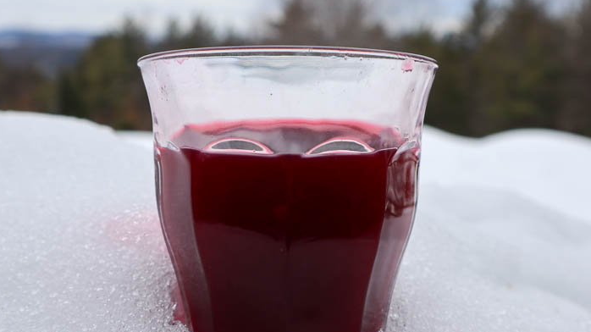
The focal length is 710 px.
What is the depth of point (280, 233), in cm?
20.5
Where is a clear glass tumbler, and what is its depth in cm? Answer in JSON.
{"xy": [285, 189], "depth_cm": 20.4}
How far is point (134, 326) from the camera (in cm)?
22.0
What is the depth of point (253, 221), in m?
0.207
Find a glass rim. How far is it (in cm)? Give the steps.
Position in the image: (284, 52)
Endpoints: (139, 58), (436, 63)
Size in the image = √((436 − 139)² + (63 − 58)²) = 297 px
Physical size ≈ 8.4 cm
Distance = focal length × physical size / size in the image = 710 × 8.4 / 297 = 20.1 cm
